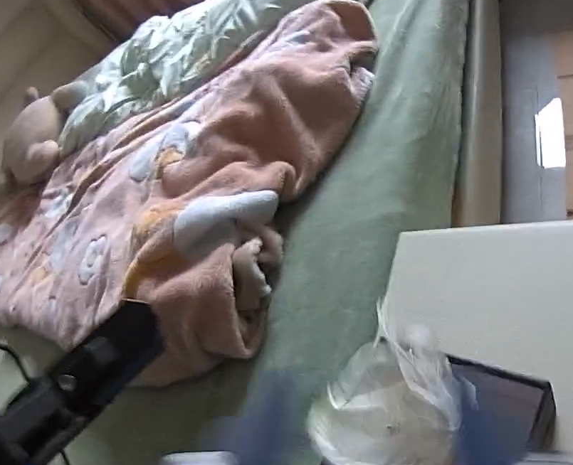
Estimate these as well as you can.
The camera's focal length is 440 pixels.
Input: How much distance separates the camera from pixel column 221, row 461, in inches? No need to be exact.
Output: about 3 inches
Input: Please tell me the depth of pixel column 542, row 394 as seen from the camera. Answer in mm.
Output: about 172 millimetres
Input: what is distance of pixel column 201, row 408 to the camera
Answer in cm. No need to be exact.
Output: about 39 centimetres
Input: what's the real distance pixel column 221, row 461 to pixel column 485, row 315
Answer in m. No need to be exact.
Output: about 0.25 metres
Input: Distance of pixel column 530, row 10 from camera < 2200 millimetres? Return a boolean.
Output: true
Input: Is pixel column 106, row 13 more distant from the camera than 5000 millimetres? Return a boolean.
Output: false
